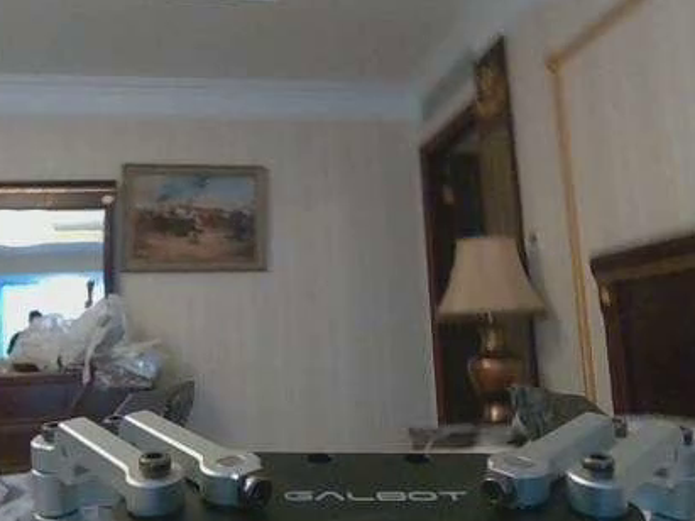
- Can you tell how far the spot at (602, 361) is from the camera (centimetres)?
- It's 232.0 centimetres away.
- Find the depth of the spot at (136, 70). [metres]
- That's 3.591 metres.
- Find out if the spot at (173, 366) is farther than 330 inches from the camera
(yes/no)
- no
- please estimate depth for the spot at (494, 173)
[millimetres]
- 3055 millimetres from the camera.
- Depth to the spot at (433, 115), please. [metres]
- The camera is 3.822 metres from the spot at (433, 115).
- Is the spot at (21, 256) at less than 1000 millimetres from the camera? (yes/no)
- no
